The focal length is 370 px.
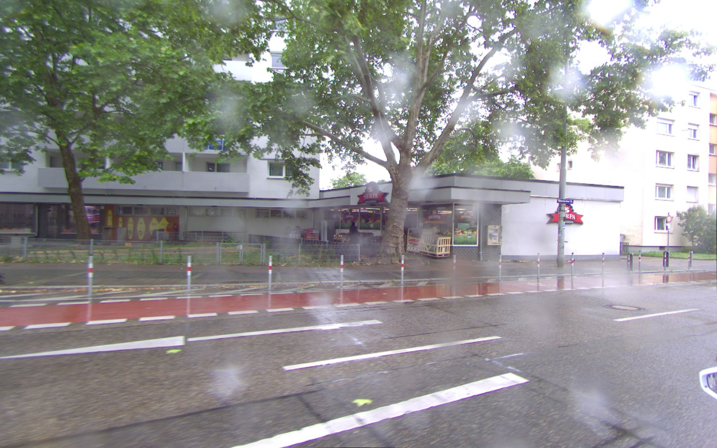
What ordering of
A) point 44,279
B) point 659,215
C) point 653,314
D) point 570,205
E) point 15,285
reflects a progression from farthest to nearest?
point 659,215 > point 570,205 > point 44,279 > point 15,285 > point 653,314

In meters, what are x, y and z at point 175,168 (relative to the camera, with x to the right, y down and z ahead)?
(-13.98, -4.21, 27.72)

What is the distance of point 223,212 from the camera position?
2864 centimetres

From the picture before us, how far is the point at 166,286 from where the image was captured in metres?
9.28

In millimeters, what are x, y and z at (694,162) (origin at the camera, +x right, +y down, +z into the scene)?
(30868, -5712, 34069)

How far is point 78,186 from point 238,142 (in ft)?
60.6

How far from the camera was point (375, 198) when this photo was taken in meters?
20.7

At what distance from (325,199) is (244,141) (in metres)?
14.6

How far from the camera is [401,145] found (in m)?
15.8

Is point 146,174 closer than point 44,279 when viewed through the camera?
No

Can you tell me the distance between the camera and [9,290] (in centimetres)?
863

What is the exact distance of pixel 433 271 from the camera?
45.1ft

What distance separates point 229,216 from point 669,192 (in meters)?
38.0

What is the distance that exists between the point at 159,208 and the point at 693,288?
36528 mm

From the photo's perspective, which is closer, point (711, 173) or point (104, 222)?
point (104, 222)

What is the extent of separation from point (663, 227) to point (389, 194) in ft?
93.2

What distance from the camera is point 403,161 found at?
52.4ft

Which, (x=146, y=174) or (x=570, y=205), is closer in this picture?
(x=570, y=205)

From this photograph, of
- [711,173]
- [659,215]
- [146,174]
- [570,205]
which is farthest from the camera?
[711,173]

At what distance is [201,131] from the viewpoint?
10.2 meters

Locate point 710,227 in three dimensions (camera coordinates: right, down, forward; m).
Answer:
(33.82, 0.04, 35.58)

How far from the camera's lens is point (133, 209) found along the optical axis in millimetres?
28255

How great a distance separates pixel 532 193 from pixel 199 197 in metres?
22.1
